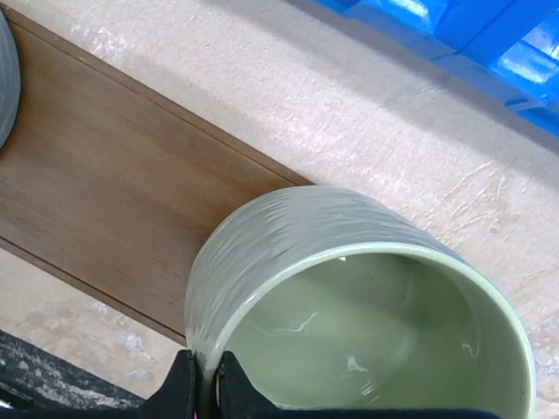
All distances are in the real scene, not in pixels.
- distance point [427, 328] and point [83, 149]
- 16.4 centimeters
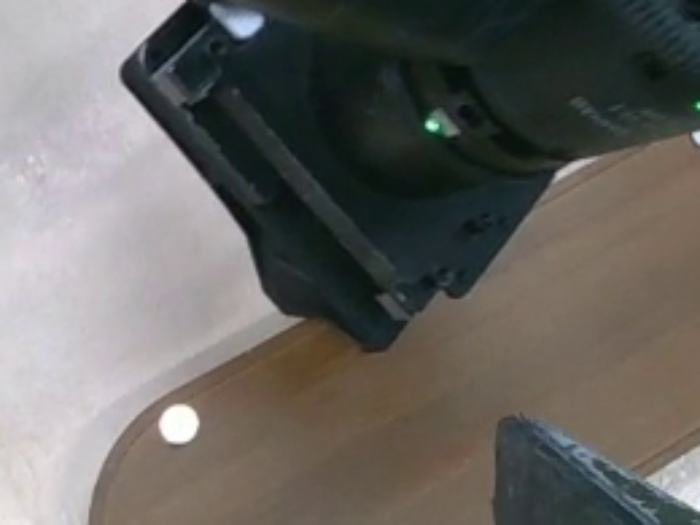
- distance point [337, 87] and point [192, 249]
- 16.8 centimeters
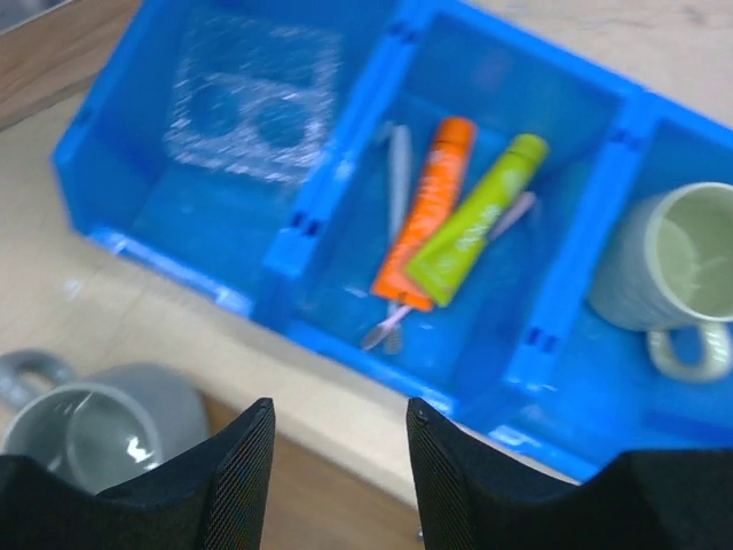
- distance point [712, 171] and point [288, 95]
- 28.7 centimeters
